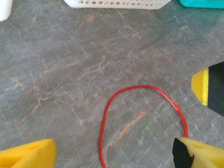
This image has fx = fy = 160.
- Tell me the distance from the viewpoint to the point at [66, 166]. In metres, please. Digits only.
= 0.17
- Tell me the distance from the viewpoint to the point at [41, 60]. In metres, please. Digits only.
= 0.20
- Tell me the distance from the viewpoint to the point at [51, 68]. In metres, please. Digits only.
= 0.20
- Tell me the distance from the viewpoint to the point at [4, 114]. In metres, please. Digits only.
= 0.17
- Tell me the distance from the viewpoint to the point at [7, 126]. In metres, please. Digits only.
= 0.16
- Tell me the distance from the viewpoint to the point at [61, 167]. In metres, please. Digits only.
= 0.16
